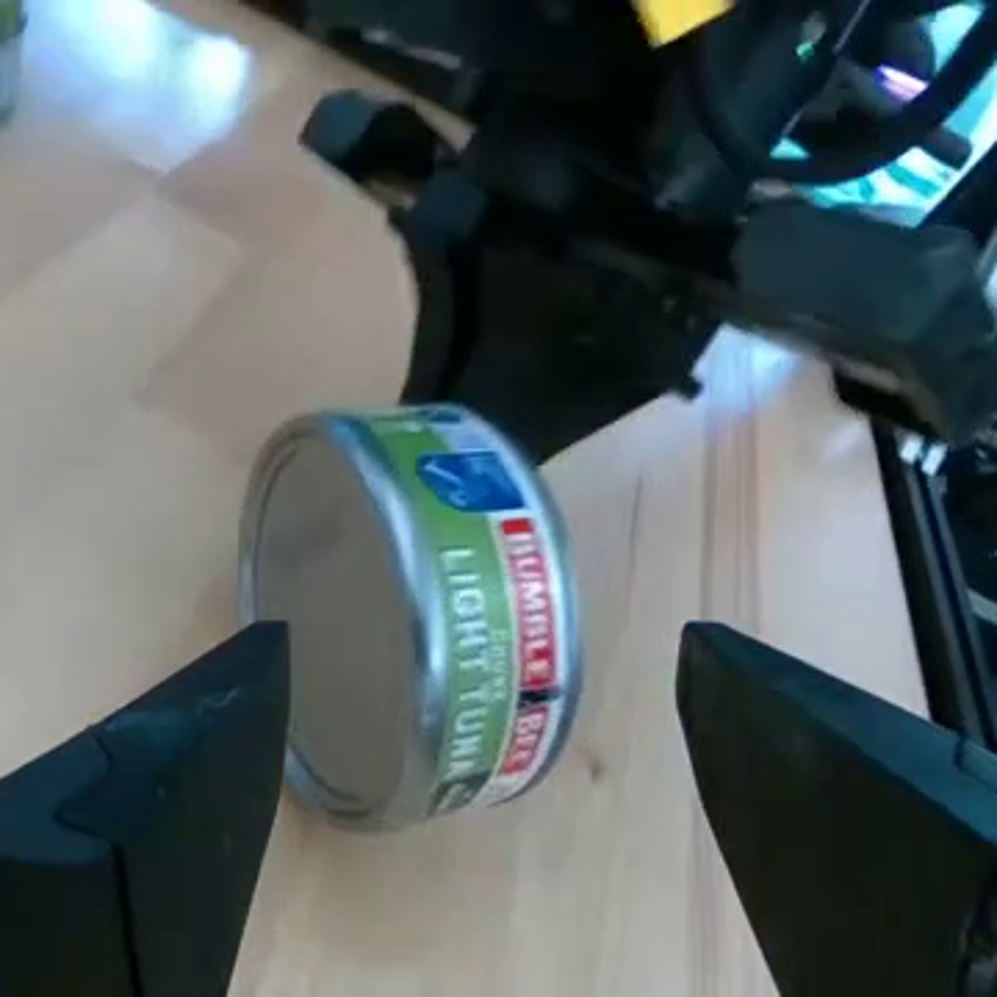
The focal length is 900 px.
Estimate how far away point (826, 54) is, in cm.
17.0
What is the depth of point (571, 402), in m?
0.204
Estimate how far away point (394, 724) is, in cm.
15.0
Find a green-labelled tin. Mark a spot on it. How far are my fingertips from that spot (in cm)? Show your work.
Where the fingertips would meet: pixel (462, 664), depth ≈ 11.0 cm
Green-labelled tin: pixel (405, 541), depth ≈ 14.5 cm
Ahead = object depth - fingertip depth = 14.5 - 11.0 = 3.5 cm
Right of the fingertips ≈ -0.6 cm
Down from the fingertips ≈ -1.4 cm
Straight-line distance = sqrt(ahead^2 + right^2 + down^2) = sqrt(3.5^2 + (-0.6)^2 + (-1.4)^2) = 3.8 cm
